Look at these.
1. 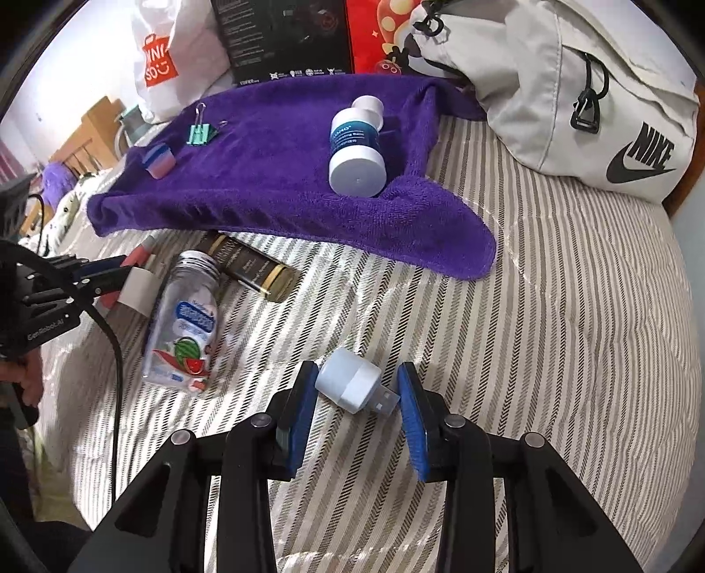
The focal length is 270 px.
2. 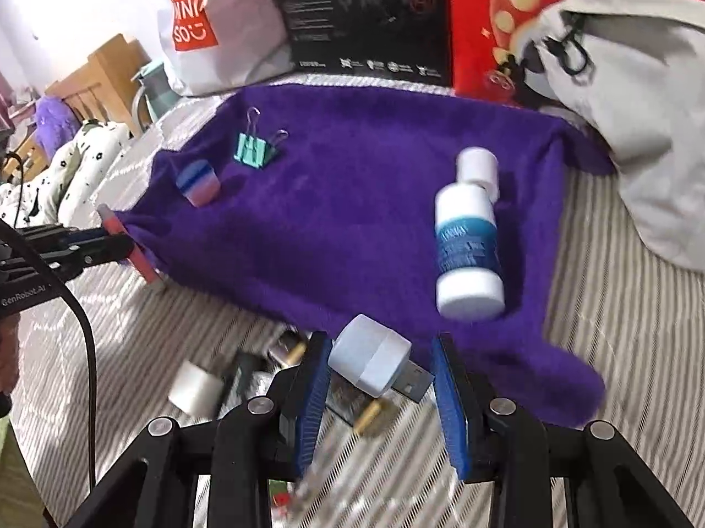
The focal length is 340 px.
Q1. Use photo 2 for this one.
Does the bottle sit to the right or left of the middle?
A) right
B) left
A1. A) right

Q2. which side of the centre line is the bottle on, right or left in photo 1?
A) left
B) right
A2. A) left

